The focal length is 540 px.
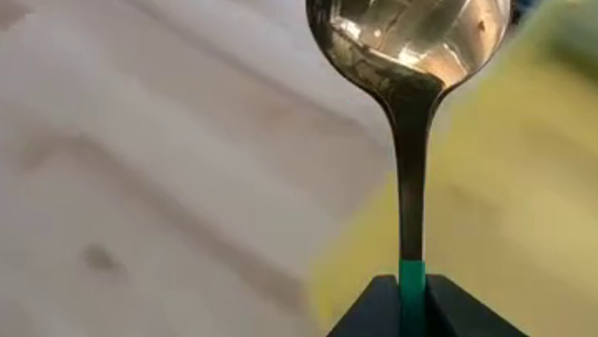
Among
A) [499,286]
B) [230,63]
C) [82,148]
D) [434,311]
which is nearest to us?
[434,311]

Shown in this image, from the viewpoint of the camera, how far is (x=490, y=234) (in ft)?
0.938

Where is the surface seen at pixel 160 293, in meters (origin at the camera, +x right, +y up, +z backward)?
(-0.069, -0.063, -0.278)

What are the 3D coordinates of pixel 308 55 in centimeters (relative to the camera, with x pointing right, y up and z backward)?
(0.7, 7.2, -35.8)

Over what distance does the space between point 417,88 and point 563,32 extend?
265 millimetres

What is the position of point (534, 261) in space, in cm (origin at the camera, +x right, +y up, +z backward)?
(12.7, -5.0, -27.7)

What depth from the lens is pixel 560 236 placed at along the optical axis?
28.3 centimetres

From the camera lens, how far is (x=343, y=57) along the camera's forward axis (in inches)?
4.21

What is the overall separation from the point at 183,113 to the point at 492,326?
28.1 centimetres

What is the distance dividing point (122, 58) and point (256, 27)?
8.6 cm

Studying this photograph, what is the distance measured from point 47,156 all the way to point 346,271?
0.196m

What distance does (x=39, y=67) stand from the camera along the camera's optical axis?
357 millimetres

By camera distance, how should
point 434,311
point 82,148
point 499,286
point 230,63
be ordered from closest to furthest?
point 434,311 → point 499,286 → point 82,148 → point 230,63

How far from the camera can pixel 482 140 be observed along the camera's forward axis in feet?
1.043

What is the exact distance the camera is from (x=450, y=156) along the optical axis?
31.3cm

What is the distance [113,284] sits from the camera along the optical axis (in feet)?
0.923

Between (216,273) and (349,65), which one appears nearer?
(349,65)

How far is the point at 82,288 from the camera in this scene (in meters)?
0.281

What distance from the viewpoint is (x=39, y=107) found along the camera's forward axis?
13.43 inches

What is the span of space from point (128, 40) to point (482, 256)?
257 mm

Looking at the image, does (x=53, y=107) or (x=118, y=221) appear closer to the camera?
(x=118, y=221)

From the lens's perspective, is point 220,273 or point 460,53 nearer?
point 460,53

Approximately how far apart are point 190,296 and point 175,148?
0.090 metres
